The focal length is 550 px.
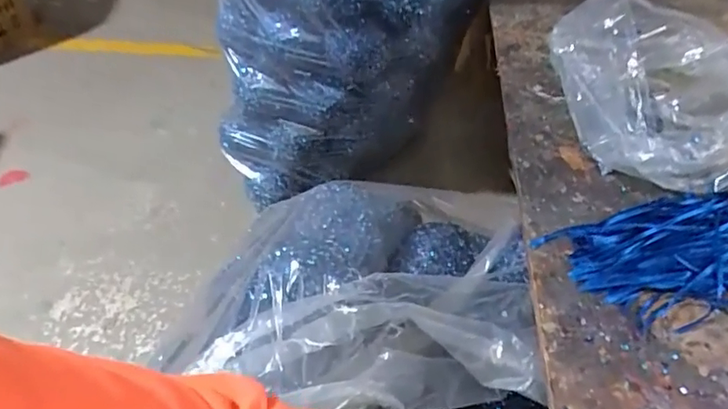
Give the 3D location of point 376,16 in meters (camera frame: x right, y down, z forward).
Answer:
(0.023, -0.360, 1.026)

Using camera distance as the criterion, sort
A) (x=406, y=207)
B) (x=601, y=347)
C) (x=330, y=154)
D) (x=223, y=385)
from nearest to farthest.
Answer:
(x=223, y=385) < (x=601, y=347) < (x=406, y=207) < (x=330, y=154)

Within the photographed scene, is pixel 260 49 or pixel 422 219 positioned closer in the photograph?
pixel 422 219

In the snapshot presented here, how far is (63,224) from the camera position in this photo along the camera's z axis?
4.801 ft

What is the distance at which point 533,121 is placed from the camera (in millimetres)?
767

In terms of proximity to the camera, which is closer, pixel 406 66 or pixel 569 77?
pixel 569 77

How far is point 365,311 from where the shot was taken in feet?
2.048

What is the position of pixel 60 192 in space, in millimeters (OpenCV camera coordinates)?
(-875, -36, 1595)

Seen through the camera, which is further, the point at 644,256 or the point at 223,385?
the point at 644,256

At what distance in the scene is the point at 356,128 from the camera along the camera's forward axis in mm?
1291

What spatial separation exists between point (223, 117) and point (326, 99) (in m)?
0.358

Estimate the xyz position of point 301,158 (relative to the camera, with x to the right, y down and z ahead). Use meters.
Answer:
(-0.153, -0.113, 1.341)

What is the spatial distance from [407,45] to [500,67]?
324 mm

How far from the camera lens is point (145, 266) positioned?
1.364 m

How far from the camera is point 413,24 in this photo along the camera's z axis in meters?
1.067

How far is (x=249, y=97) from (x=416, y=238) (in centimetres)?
65.6

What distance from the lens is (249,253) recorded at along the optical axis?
0.798 m

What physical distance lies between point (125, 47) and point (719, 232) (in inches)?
87.81

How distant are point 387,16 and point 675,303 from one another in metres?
0.720

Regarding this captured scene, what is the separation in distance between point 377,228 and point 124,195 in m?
1.090

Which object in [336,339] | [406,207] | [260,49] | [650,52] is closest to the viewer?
[336,339]

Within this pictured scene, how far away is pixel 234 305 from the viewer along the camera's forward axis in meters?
0.749

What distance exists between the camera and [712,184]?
2.085ft
